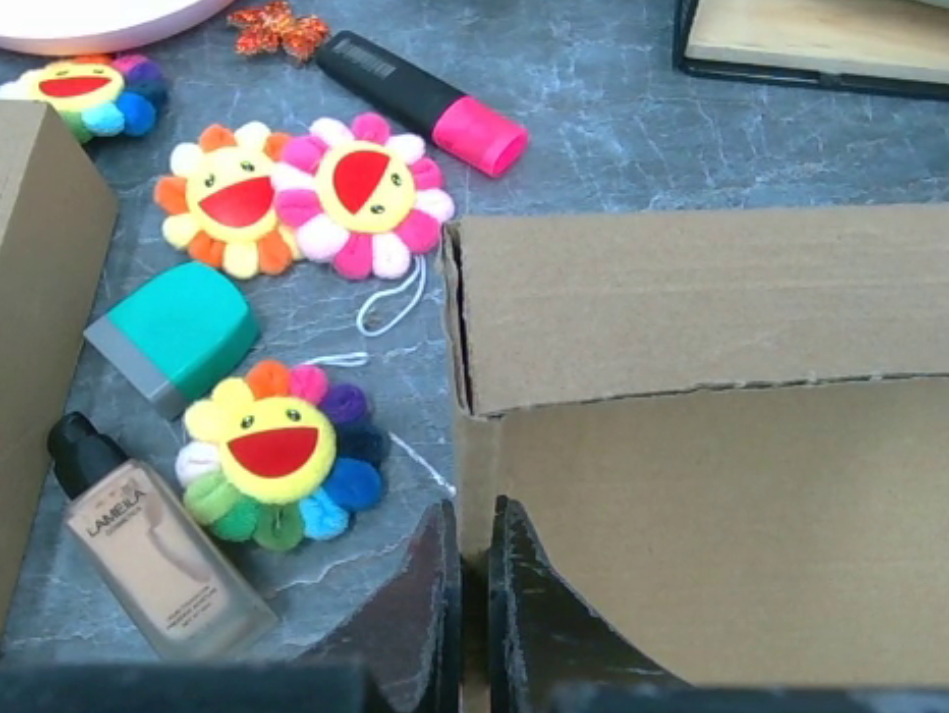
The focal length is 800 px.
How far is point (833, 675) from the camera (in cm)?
22.5
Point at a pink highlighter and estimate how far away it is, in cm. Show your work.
Position in the image: (430, 106)
Edge pixels: (405, 127), (434, 78)
Size in pixels = √((434 − 405)² + (127 − 78)²) = 57 px
True size ≈ 2.5 cm
Depth = focal length × true size / size in pixels = 800 × 2.5 / 57 = 35.1 cm
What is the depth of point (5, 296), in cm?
25.8
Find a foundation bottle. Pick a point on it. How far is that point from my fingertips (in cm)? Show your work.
Where the fingertips would meet: at (480, 524), depth ≈ 14.9 cm
Foundation bottle: at (163, 569), depth ≈ 24.6 cm
Ahead = object depth − fingertip depth = 24.6 − 14.9 = 9.7 cm
Right of the fingertips ≈ -9.9 cm
Down from the fingertips ≈ 2.6 cm
Total distance = √(ahead² + right² + down²) = √(9.7² + (-9.9)² + 2.6²) = 14.1 cm
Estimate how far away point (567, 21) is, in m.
0.381
